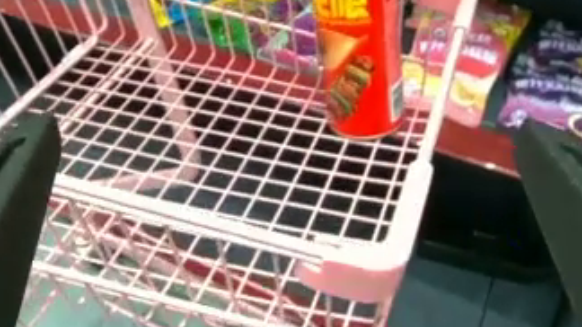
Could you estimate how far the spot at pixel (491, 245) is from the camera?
40 inches
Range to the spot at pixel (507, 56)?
29 inches
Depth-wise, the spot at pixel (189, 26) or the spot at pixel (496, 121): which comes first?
the spot at pixel (496, 121)
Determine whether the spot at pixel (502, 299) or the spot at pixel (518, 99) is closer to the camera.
the spot at pixel (518, 99)
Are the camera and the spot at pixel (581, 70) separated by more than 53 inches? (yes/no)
no
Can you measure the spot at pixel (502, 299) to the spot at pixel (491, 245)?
4 inches
